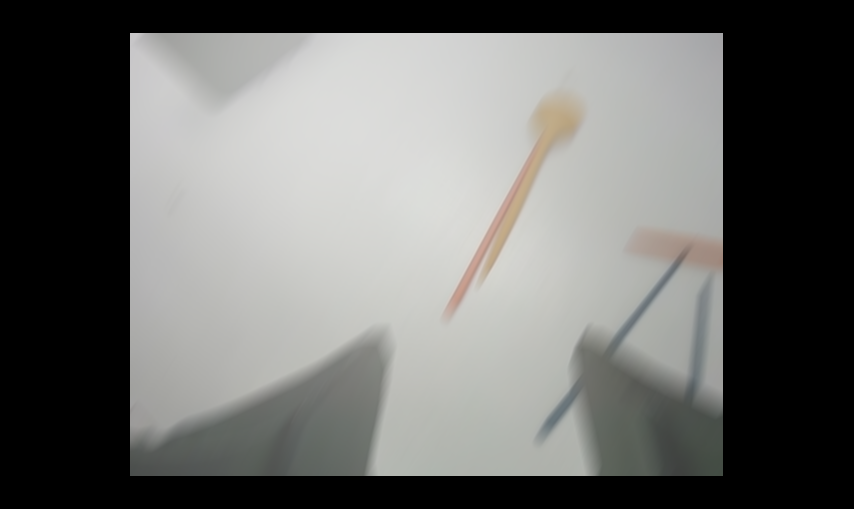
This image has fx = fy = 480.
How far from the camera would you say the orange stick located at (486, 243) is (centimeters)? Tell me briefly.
I'd say 37.6 cm.
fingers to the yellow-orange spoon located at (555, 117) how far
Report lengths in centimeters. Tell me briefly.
Approximately 30.4 cm.
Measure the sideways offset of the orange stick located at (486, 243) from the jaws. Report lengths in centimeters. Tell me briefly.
Approximately 0.5 cm right.
